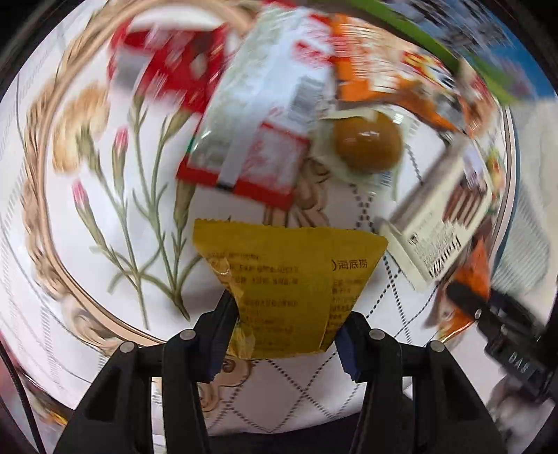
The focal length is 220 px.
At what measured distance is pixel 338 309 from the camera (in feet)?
0.270

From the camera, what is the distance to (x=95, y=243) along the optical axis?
10.6 centimetres

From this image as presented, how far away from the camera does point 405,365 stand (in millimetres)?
58

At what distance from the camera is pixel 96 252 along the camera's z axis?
0.354 feet

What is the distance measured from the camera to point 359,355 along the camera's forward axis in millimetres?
67

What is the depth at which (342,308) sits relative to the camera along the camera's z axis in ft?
0.271

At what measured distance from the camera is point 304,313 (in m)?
0.080

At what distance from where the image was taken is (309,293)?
0.079 meters

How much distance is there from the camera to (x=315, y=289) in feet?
0.259

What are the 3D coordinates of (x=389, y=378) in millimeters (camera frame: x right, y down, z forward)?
(32, 41, 48)

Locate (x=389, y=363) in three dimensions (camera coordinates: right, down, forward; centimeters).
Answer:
(3.5, 4.0, 5.4)
